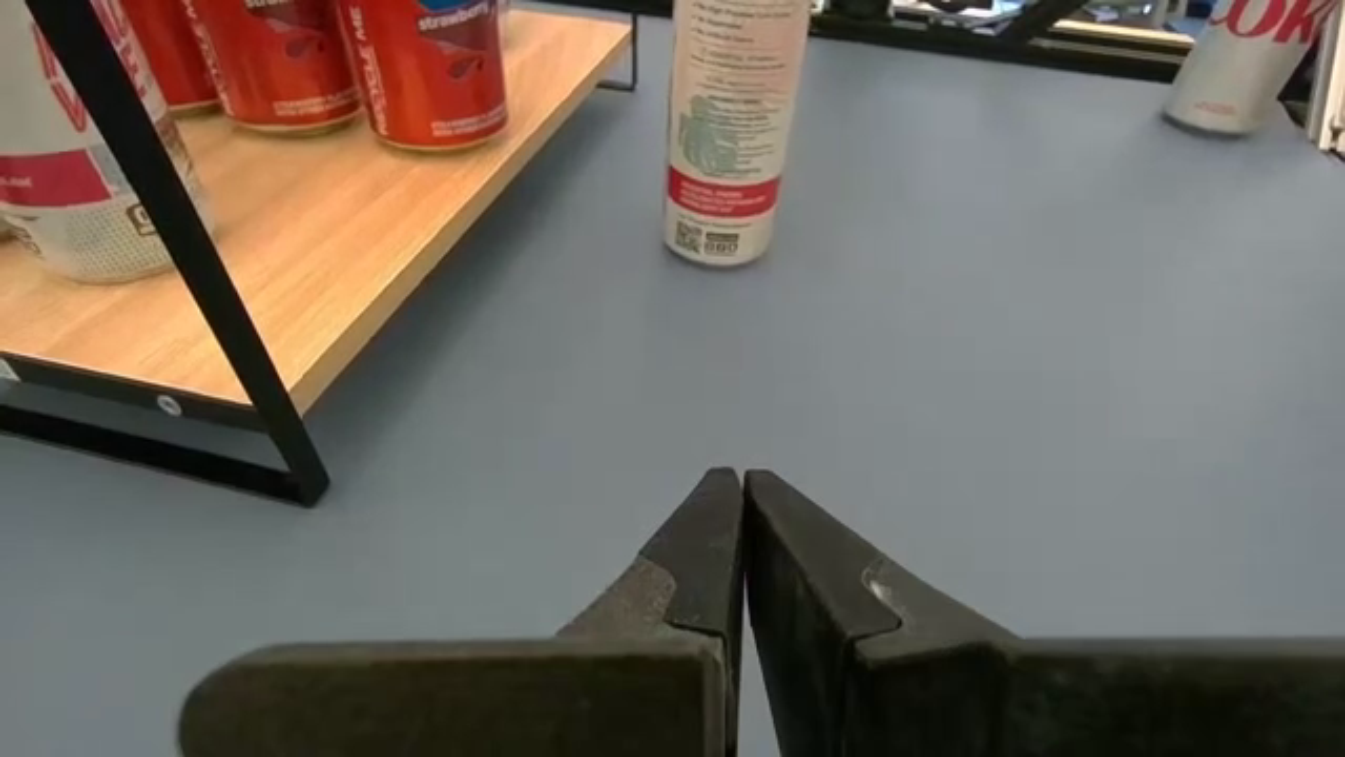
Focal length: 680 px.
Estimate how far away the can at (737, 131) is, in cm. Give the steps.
Physical size ≈ 5.4 cm
Opposite edges: (669, 128), (789, 135)
Size in pixels = sqrt((789 - 669)^2 + (135 - 128)^2) = 120 px
Distance = focal length * physical size / size in pixels = 680 * 5.4 / 120 = 30.6 cm
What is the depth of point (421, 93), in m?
0.297
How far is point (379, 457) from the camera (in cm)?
24.6
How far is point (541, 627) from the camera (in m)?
0.201
